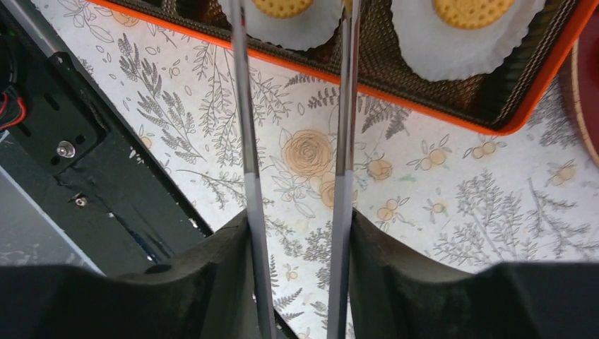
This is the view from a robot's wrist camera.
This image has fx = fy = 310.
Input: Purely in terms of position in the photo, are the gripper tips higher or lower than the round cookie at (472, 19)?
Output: lower
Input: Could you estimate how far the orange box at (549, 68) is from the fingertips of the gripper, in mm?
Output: 147 millimeters
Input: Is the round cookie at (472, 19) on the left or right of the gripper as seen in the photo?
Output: right
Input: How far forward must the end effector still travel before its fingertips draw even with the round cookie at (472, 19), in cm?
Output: 11.1 centimeters
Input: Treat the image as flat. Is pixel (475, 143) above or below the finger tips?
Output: above
